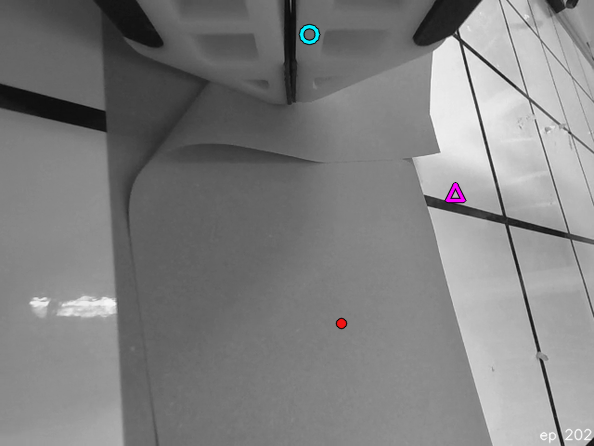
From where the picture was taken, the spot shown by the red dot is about 3.3 inches away.
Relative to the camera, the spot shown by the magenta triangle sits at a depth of 5.5 inches.
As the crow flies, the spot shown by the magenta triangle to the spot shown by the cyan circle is 4.0 inches.
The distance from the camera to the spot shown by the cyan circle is 2.4 inches.
